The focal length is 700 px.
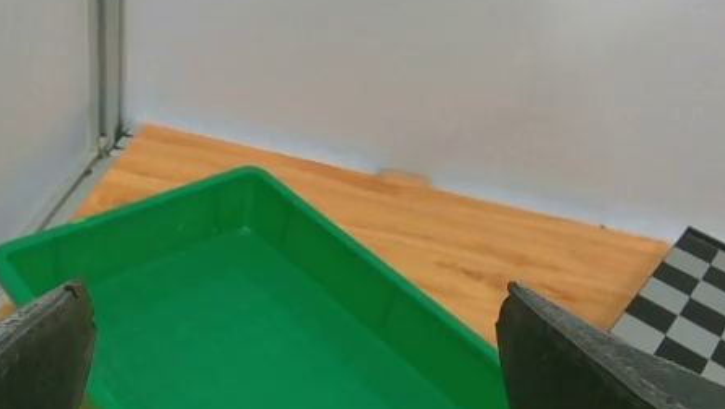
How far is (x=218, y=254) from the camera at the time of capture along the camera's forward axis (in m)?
0.61

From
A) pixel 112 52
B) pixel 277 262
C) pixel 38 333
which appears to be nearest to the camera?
pixel 38 333

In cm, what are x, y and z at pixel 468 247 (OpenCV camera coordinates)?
(10.2, 4.2, 70.0)

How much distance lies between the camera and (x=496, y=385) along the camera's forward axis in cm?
49.2

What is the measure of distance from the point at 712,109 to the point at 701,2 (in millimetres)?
111

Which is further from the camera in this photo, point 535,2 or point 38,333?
point 535,2

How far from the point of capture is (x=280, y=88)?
75.0cm

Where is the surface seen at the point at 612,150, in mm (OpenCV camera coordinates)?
(257, -56, 757)

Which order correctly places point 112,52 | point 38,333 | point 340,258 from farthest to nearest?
point 112,52 > point 340,258 > point 38,333

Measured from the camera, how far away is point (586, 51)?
2.308 feet

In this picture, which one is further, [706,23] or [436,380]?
[706,23]

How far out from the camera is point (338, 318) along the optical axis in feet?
1.88

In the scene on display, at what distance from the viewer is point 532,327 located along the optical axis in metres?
0.13

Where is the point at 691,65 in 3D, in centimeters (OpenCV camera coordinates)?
(31.4, -13.3, 70.3)

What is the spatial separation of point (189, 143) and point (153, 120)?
64mm

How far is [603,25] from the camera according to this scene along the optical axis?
69.0 cm

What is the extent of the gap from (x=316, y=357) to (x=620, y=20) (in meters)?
0.43

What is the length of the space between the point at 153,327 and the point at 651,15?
0.53 m

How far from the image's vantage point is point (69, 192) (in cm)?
68.7

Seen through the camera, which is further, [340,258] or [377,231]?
[377,231]

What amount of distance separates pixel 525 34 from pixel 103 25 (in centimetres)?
42.6

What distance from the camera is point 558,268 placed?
69.9 centimetres

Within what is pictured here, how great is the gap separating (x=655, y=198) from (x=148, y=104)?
1.849 ft
